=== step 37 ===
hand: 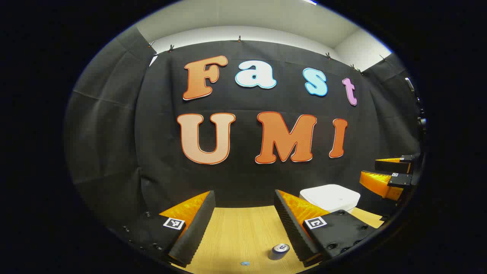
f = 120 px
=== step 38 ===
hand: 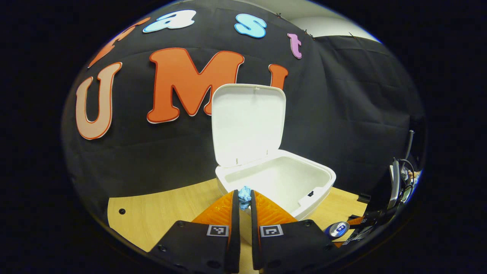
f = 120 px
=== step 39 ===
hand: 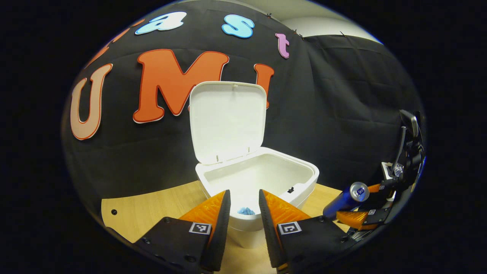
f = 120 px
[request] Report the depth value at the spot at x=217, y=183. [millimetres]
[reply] 279
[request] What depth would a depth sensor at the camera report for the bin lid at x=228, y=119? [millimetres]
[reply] 259
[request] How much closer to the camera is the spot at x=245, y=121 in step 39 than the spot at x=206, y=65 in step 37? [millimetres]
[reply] 328
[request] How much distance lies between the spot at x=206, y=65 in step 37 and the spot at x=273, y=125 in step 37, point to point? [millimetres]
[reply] 601
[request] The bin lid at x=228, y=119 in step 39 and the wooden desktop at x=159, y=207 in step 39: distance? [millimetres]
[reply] 541
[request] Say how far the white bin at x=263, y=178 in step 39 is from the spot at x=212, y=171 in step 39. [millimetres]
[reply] 181
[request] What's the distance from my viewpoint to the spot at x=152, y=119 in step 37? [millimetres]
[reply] 544
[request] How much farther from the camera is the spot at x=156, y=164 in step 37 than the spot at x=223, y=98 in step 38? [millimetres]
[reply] 352
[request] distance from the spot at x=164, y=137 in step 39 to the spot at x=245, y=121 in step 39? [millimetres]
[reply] 305
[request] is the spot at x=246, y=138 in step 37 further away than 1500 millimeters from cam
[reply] No.
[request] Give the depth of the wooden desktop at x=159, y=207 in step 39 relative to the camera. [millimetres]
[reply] 374
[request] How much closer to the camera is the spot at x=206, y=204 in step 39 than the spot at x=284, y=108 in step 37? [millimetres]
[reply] 529
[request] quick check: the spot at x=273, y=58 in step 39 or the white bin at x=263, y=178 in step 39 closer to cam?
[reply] white bin at x=263, y=178 in step 39
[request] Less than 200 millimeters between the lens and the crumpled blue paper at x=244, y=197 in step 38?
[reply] Yes.
